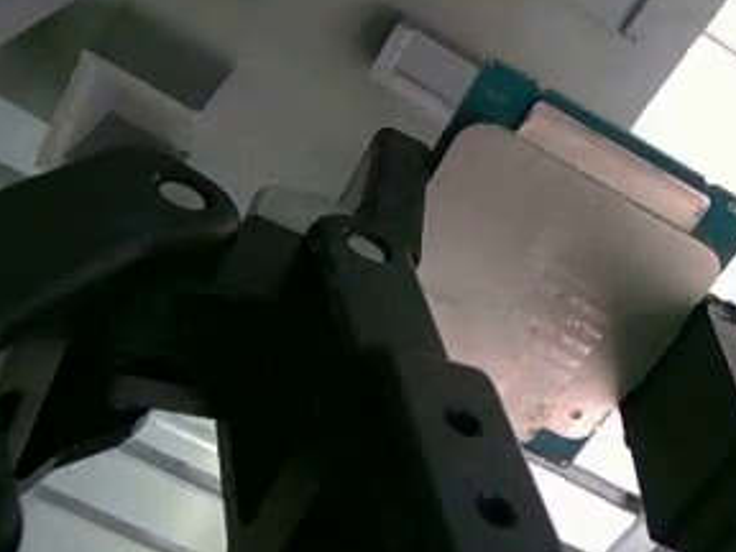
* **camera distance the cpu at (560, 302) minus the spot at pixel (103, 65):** -5.0 in
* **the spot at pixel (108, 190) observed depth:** 4.1 in
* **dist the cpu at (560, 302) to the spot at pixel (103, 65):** 6.6 in
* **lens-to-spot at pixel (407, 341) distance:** 3.8 in
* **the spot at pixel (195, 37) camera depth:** 11.8 in
